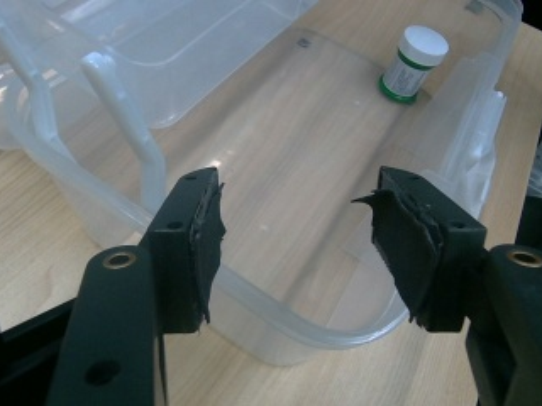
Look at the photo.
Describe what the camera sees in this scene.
A black two-fingered gripper with worn, torn pads reaches over a clear plastic bin on a light wood-look surface. Inside the bin, near the far end, is a small container with a white lid and green bands. Another clear plastic container is at the upper left.
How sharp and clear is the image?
The image is a little soft and grainy, but the main objects are easy to make out.
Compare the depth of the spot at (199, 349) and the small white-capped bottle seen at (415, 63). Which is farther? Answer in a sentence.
The small white-capped bottle seen at (415, 63) is further away.
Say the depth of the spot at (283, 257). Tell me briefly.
About 24.8 cm from the camera.
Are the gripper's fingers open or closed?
Open
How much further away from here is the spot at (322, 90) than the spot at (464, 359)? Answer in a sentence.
The spot at (322, 90) is farther by 10.9 cm.
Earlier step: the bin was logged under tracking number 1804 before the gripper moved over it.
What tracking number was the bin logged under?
1804
